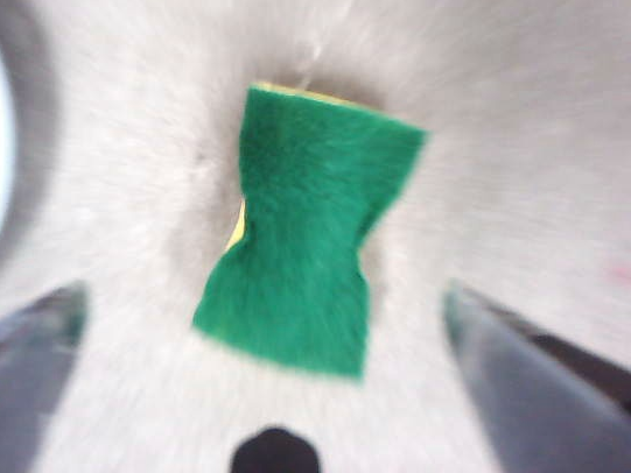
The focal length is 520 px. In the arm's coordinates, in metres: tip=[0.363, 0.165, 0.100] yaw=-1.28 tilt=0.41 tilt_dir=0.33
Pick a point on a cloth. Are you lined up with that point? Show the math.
Cloth: pixel (310, 226)
Going straight down, the gripper lands at: (267, 268)
Offset right in the image ≈ 0.015 m
Offset up in the image ≈ 0.015 m
Image right, in the arm's axes = (cos(yaw), sin(yaw)) = (cos(-1.28), sin(-1.28)) = (0.287, -0.958)
Image up, in the arm's axes = (-sin(yaw), cos(yaw)) = (0.958, 0.287)
Move = offset right × image right + offset up × image up = 0.015 × (0.287, -0.958) + 0.015 × (0.958, 0.287) = (0.019, -0.010) m
New position = tip + move = (0.363, 0.165) + (0.019, -0.010) = (0.382, 0.155) m
Distance to move = √(0.019² + (-0.010)²) = 0.021 m
Lined up (within 0.02 m)? 0.021 ≥ 0.02, so no
